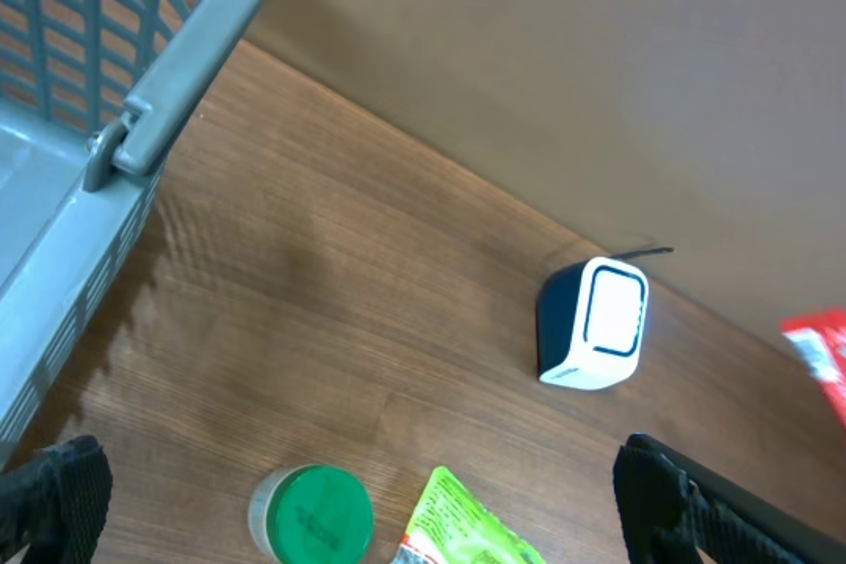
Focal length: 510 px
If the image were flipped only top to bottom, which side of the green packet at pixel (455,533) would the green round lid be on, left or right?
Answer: Left.
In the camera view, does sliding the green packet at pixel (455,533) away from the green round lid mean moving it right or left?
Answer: Right.
